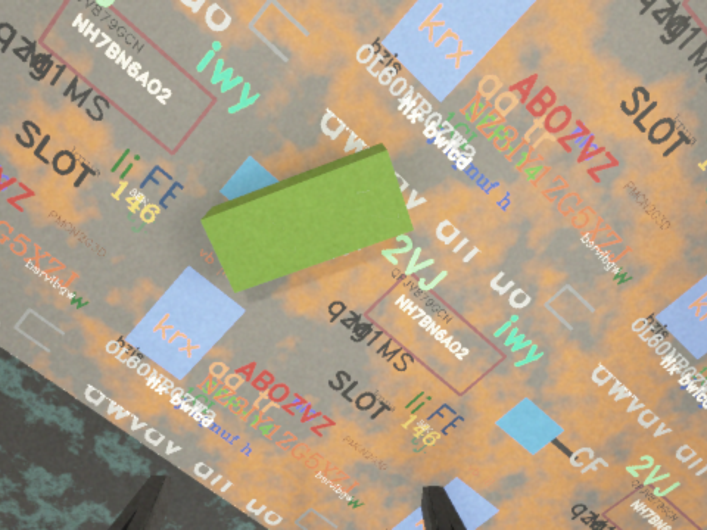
how far away is the block at [308, 218] from pixel [146, 189]
(A) 0.152 metres
(B) 0.092 metres
(B) 0.092 metres

What's the depth of pixel [92, 479] in this frame?
(A) 0.767 metres
(B) 1.134 metres
(B) 1.134 metres

What is the distance between the camera and the block at [308, 218]?
(A) 0.529 metres
(B) 0.260 metres
(B) 0.260 metres

How long would a straight line from pixel [676, 12] to pixel [30, 94] be?
(A) 0.480 metres
(B) 1.096 metres
(C) 0.318 metres
(D) 0.726 metres
(C) 0.318 metres

